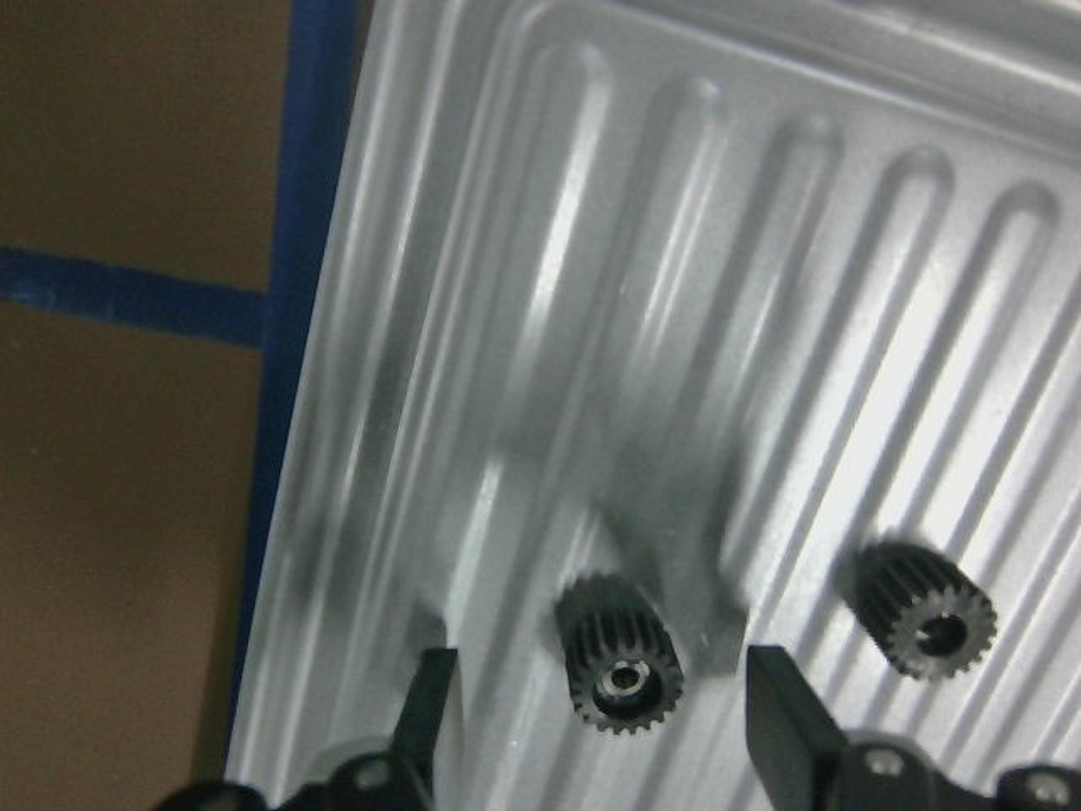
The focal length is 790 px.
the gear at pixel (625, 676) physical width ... 2.0 centimeters
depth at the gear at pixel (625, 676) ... 15.0 centimeters
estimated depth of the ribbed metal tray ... 13.5 centimeters
